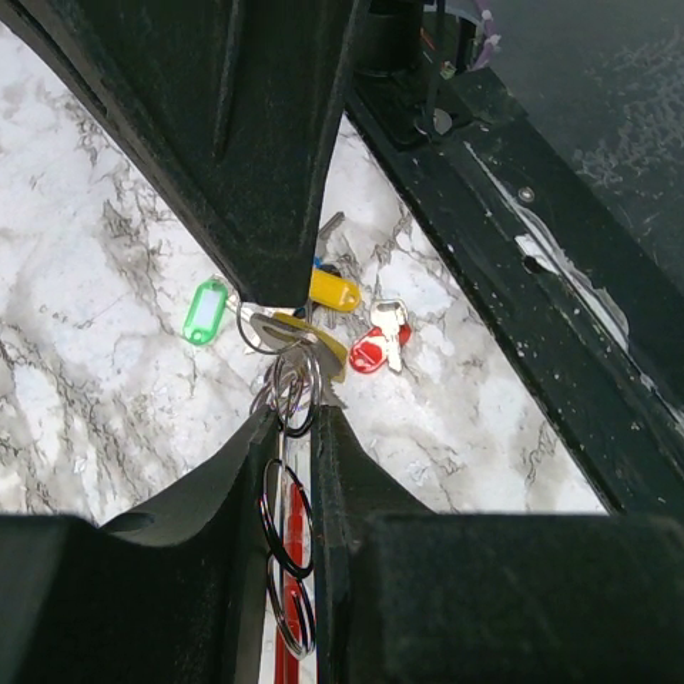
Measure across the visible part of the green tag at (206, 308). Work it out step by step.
Physical size ≈ 4.8 cm
Opposite edges: (195, 344), (216, 280)
Apparent size = √((216 - 195)² + (344 - 280)²) = 67 px
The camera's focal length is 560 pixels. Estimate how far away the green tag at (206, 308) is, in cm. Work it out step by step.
Depth = focal length · physical size / apparent size = 560 · 4.8 / 67 = 40.1 cm
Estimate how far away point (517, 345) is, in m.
0.37
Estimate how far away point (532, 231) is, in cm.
40.5
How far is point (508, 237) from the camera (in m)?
0.41
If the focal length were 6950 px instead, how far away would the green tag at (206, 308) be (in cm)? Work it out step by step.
Depth = focal length · physical size / apparent size = 6950 · 4.8 / 67 = 497.9 cm
